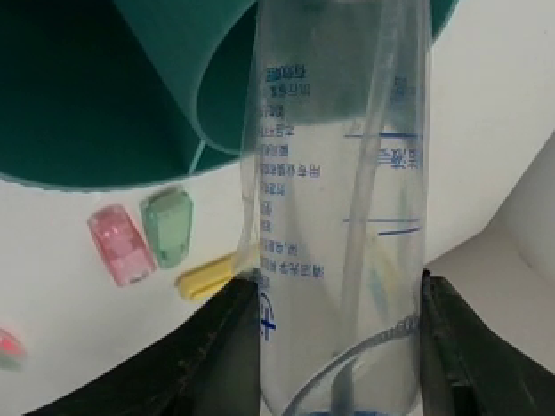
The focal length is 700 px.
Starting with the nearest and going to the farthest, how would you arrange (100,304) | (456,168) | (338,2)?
1. (338,2)
2. (100,304)
3. (456,168)

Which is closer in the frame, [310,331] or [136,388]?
[136,388]

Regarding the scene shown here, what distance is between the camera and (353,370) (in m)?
0.127

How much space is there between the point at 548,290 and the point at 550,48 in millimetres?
599

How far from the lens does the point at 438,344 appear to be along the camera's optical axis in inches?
3.94

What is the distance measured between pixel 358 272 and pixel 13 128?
92 mm

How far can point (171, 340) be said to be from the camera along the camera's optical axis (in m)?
0.106

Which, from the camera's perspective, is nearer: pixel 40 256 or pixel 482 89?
pixel 40 256

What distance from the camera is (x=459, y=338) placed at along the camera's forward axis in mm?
99

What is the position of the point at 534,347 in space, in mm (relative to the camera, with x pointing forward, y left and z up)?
(1006, -384, -210)

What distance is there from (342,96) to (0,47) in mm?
107

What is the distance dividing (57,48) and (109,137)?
0.101ft

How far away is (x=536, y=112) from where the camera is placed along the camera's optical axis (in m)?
0.669

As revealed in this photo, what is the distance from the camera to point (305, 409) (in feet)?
0.424

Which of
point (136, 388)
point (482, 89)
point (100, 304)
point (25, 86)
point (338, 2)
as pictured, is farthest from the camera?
point (482, 89)

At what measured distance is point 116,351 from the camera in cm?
58.0

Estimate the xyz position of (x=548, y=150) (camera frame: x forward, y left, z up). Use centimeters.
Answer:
(88.6, -35.9, 7.7)

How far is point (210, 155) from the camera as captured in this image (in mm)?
202

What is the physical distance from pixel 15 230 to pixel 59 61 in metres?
0.181

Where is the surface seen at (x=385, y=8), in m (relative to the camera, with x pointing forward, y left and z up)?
(0.117, -0.018, 0.034)

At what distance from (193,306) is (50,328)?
141 mm

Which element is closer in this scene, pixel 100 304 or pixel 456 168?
pixel 100 304

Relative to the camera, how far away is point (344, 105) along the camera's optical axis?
4.74 inches
